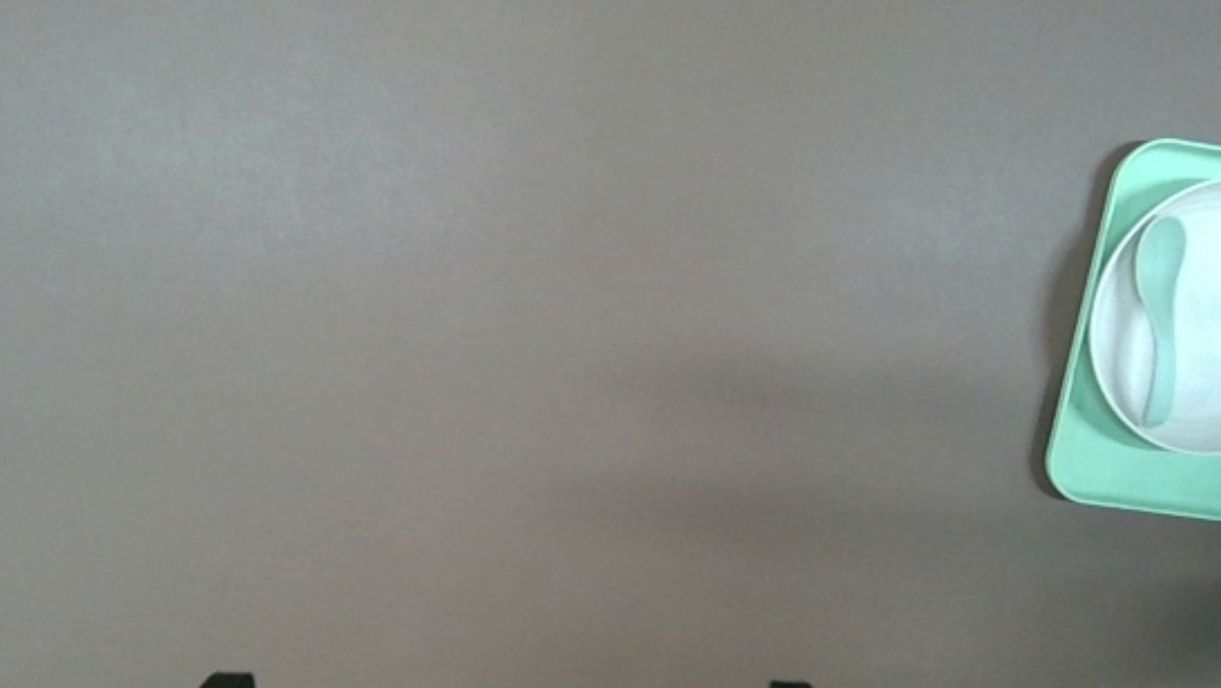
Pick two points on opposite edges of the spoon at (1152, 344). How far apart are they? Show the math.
Real size ~ 14.8 cm
Endpoints: (1147, 425), (1162, 220)
Size in pixels = sqrt((1162 - 1147)**2 + (425 - 220)**2) = 206 px
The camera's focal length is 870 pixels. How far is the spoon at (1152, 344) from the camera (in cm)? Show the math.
Distance from the camera = focal length * real size / size in pixels = 870 * 14.8 / 206 = 62.5 cm
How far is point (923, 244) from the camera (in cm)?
61.6
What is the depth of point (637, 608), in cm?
65.1
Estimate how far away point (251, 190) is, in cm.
58.9
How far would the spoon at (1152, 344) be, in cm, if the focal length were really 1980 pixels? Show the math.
Distance from the camera = focal length * real size / size in pixels = 1980 * 14.8 / 206 = 142.3 cm
